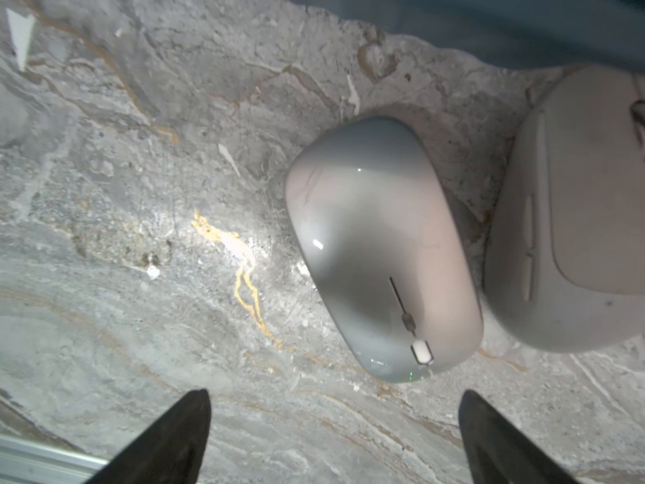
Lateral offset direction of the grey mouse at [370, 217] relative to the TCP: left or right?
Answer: right
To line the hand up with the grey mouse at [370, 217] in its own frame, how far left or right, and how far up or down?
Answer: right 0.5 in and up 2.0 in
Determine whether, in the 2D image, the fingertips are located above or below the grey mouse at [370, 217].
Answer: below
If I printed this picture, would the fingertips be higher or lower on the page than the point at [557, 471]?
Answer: higher
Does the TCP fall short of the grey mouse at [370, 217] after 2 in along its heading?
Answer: no
